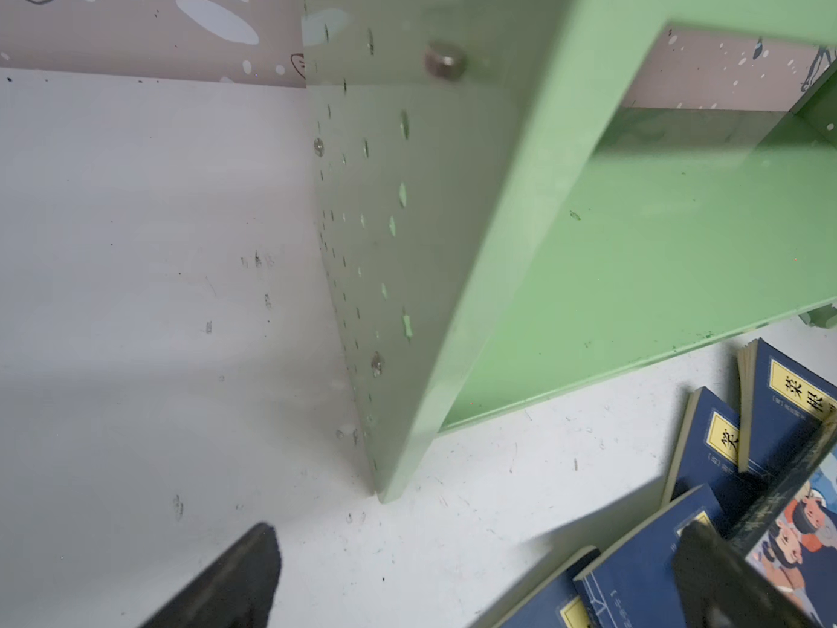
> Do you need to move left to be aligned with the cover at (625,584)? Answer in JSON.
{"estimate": false}
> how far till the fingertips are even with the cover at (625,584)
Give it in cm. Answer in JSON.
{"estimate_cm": 8.4}
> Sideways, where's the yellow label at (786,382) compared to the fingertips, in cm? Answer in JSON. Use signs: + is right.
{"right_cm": 28.5}
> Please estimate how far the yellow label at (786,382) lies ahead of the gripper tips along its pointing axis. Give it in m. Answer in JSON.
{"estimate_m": 0.236}
